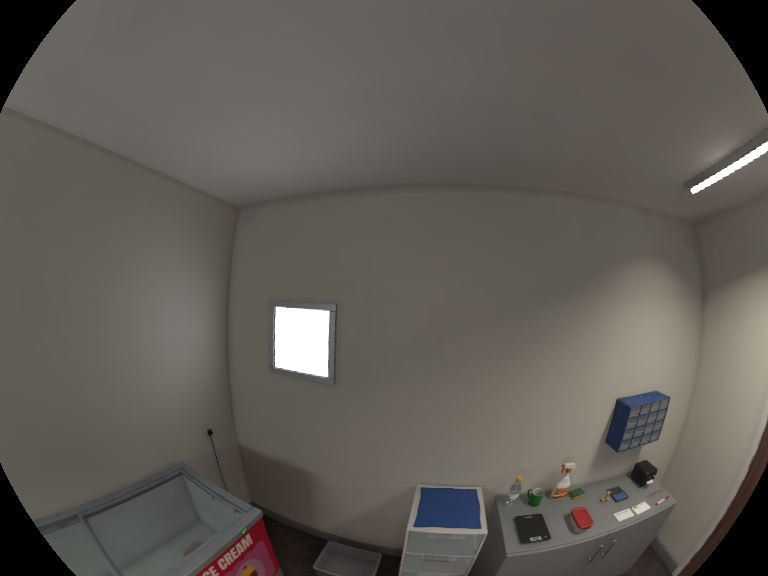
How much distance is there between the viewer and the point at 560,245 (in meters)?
1.121

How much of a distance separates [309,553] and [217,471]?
37.05 inches

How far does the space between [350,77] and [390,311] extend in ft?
3.479

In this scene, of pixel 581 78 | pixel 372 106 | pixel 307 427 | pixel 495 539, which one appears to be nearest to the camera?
pixel 581 78

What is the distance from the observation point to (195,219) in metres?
1.238

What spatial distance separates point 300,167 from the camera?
1112 millimetres

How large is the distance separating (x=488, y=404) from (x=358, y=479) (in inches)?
36.86

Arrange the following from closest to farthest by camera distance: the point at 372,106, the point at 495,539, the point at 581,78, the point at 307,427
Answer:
the point at 581,78, the point at 372,106, the point at 495,539, the point at 307,427

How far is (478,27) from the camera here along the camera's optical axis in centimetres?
34.0

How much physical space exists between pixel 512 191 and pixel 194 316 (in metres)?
2.010

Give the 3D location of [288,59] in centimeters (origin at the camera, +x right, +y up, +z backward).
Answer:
(-26.1, 62.5, -46.1)

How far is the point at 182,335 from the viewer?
117.1 centimetres

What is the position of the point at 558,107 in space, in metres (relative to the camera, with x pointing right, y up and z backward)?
(0.566, 0.586, -0.538)

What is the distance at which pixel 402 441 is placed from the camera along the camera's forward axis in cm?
124.5

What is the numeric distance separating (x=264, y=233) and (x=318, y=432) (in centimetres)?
132.7

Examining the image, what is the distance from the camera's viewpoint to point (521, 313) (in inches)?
45.48

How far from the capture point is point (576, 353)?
1061 millimetres

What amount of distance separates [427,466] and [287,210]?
1.786 metres

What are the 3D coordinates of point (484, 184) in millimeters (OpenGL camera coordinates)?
(533, 549, -1201)

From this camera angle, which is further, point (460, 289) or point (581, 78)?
point (460, 289)

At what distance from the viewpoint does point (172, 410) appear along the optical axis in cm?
101.5

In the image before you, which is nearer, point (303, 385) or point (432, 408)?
point (432, 408)

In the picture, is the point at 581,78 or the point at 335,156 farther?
the point at 335,156
